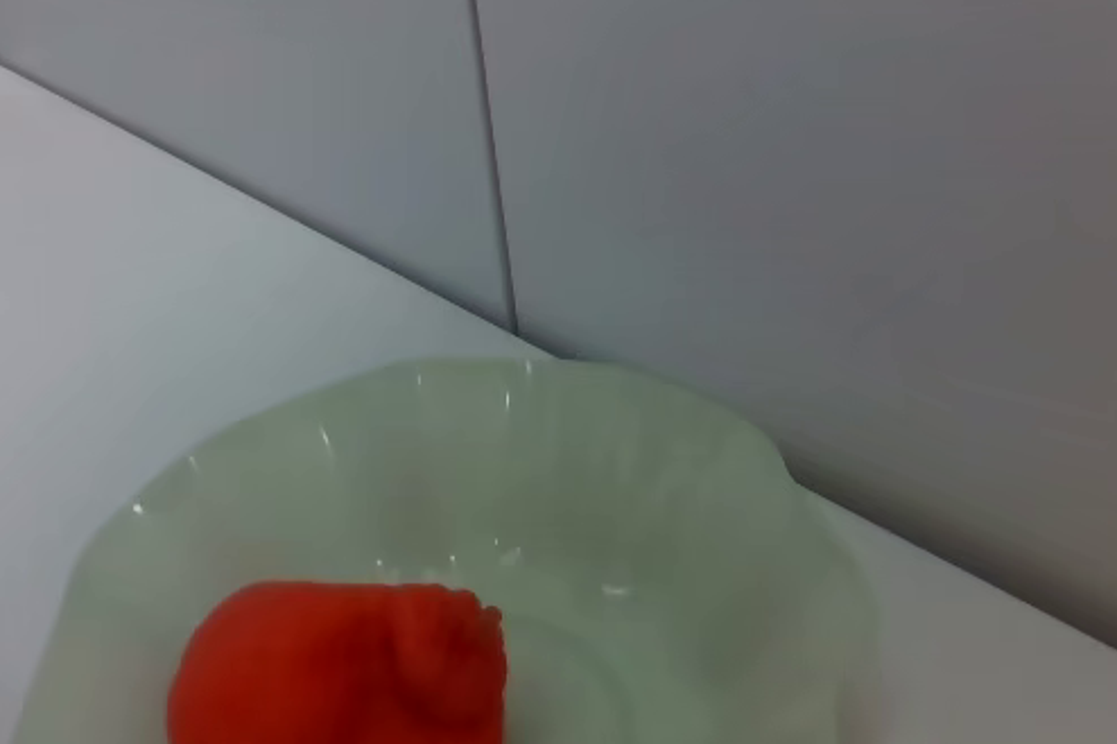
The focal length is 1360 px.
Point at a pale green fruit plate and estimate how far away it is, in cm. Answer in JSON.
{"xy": [688, 616], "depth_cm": 40.4}
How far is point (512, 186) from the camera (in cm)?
48.7
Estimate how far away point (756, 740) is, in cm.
36.3
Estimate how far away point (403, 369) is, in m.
0.44
